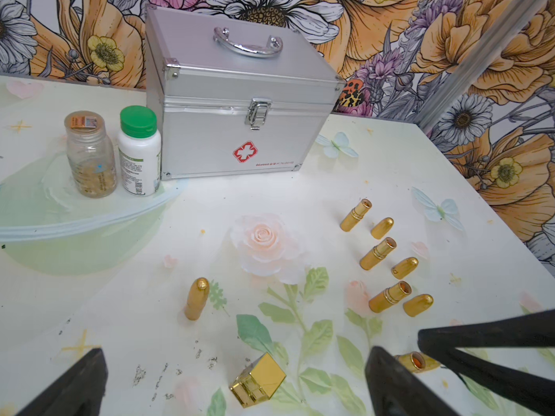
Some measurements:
Which way should I jog the tool to line it up with the gold cap at (422, 301), left or right?
A. left
B. right
B
if the hand moves 130 millimeters straight ahead, does it still fall short of the gold cap at (422, 301)
A. No
B. Yes
B
